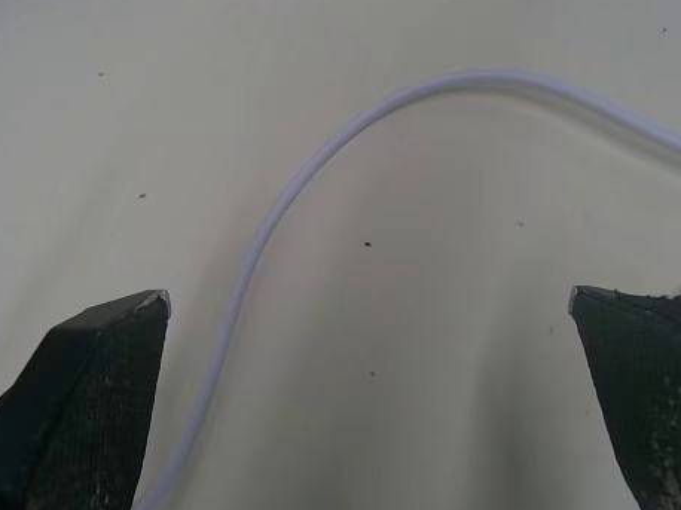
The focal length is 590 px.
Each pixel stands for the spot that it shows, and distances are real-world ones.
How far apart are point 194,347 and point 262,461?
0.115 ft

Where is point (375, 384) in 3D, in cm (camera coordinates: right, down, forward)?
(0.8, 3.2, 14.3)

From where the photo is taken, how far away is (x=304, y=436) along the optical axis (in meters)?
0.14

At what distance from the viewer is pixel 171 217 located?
170 millimetres

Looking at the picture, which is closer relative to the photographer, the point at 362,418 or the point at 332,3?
the point at 362,418

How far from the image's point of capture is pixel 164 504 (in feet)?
0.44

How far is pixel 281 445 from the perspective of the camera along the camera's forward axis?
5.47 inches

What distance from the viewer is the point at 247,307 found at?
0.16m

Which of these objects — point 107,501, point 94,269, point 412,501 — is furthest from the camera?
point 94,269

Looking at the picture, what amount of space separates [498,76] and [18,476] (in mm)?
159

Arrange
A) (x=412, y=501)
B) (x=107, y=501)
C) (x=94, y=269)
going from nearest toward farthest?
(x=107, y=501), (x=412, y=501), (x=94, y=269)

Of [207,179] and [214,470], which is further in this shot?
[207,179]

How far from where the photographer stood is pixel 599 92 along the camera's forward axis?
0.17 meters

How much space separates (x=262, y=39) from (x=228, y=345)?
0.10 meters

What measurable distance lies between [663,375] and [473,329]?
6.9cm

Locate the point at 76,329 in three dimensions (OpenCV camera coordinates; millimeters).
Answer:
(-35, 10, 76)

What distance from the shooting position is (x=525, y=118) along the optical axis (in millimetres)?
169

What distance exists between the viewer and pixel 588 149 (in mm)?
162

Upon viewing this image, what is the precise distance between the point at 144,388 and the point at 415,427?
0.07m

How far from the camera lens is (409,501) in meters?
0.13

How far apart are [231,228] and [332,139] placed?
4.0 cm

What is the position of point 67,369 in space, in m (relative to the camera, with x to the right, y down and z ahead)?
(-0.032, 0.014, 0.069)
